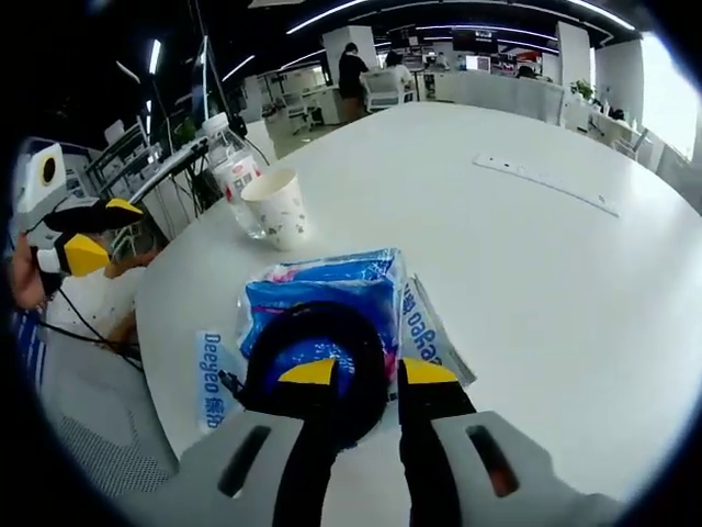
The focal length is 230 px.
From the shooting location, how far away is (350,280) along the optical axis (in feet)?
0.571

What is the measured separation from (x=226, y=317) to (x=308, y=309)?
0.378ft

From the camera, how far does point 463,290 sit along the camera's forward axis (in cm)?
18.4

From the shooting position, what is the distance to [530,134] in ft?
1.455

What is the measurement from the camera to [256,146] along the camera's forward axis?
158.5cm

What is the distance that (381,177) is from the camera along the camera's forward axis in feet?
1.151

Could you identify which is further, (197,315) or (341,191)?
(341,191)

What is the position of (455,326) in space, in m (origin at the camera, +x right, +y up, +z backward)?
(0.073, -0.054, -0.163)

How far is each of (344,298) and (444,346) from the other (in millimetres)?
78

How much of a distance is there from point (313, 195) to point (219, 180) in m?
0.153

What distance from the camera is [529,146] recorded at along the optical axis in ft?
1.253

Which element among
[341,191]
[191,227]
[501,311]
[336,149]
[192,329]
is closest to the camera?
[501,311]

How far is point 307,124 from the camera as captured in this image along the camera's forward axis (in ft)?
12.429

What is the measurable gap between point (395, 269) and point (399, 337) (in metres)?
0.052

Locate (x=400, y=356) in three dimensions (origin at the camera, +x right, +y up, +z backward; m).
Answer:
(0.027, -0.068, -0.146)

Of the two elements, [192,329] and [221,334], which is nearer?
[221,334]

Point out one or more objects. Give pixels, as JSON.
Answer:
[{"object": "clear bottle", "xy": [233, 170]}, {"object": "black coiled cable", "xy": [313, 357]}]

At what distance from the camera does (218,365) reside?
156mm
